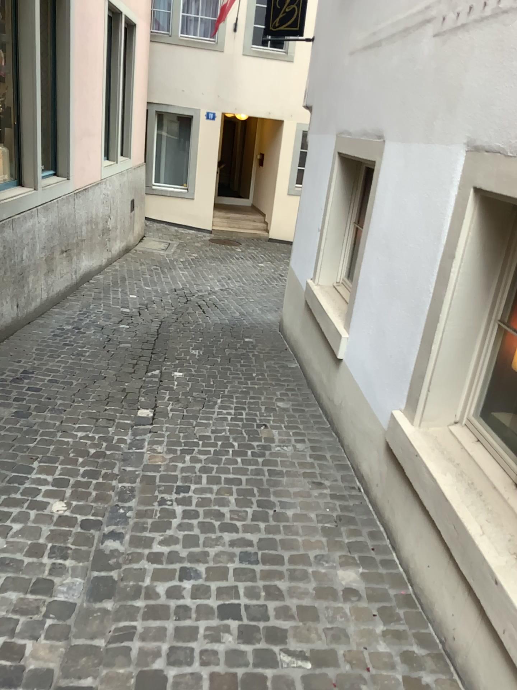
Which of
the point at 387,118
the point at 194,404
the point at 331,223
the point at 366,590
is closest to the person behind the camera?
the point at 366,590

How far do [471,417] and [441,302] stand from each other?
0.55 metres

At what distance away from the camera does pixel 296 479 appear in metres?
3.09

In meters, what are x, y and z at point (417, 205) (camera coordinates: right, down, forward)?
(0.75, -0.62, 2.67)

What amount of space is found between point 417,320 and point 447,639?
1.27 metres

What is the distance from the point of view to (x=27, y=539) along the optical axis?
2.39m

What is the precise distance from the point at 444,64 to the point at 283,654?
95.2 inches

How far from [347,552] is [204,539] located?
0.63m

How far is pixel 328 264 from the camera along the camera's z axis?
4891 millimetres

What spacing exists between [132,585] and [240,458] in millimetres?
1166

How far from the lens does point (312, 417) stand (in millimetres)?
3973

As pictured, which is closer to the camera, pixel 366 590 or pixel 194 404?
pixel 366 590

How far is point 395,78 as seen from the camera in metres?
3.08

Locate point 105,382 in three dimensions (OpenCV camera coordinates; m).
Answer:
(-1.14, 0.34, 4.23)

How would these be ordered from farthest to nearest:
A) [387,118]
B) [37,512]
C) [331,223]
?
[331,223], [387,118], [37,512]

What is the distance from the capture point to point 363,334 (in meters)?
3.31

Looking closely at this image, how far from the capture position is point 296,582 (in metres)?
2.29

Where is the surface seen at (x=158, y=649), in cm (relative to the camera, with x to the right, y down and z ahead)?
(-33, 105, 192)

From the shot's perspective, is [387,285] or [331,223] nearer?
[387,285]

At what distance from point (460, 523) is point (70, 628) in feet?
4.56

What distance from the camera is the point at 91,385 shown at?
4.15 m

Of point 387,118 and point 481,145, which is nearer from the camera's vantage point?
point 481,145

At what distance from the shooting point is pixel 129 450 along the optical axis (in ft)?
10.7
